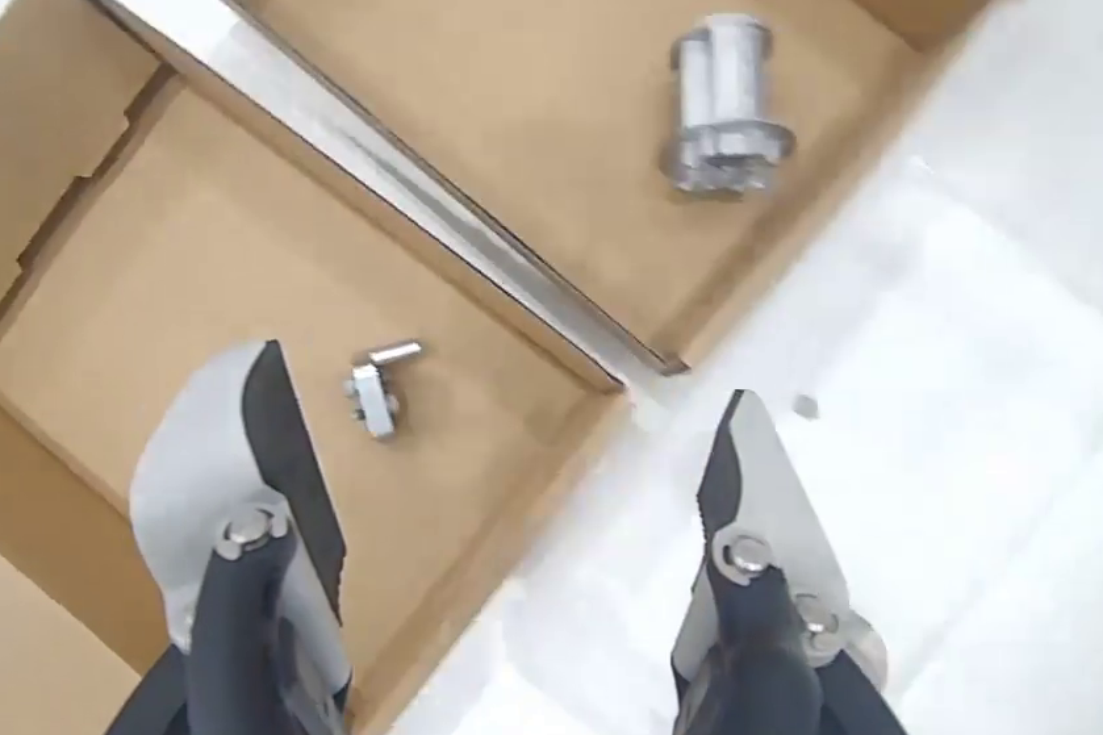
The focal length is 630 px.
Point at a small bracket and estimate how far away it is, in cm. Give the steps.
Position in the image: (379, 387)
Edge pixels: (364, 426), (393, 344)
Size in the image = sqrt((393 - 364)**2 + (426 - 344)**2) = 87 px
Real size ~ 4.2 cm
Distance from the camera = focal length * real size / size in the image = 630 * 4.2 / 87 = 30.4 cm
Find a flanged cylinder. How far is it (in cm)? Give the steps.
Position in the image: (725, 101)
Edge pixels: (727, 196), (733, 13)
Size in the image = sqrt((733 - 727)**2 + (196 - 13)**2) = 183 px
Real size ~ 7.4 cm
Distance from the camera = focal length * real size / size in the image = 630 * 7.4 / 183 = 25.5 cm
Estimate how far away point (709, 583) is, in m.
0.090
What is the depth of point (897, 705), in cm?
29.2
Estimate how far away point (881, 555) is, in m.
0.294
